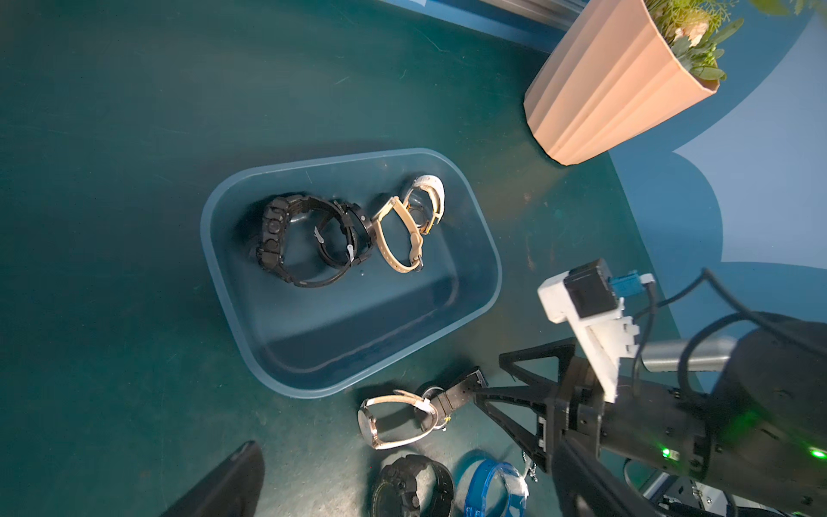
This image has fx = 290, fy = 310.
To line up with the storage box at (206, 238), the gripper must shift left.
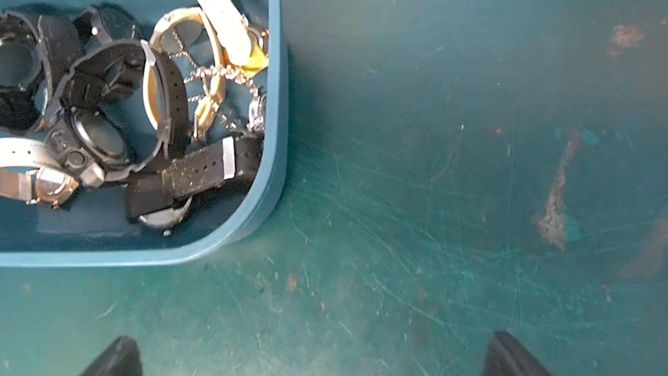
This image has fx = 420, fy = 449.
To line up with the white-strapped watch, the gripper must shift left.
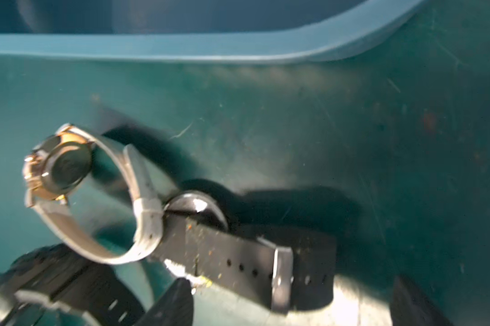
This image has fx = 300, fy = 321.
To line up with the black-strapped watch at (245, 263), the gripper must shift left.
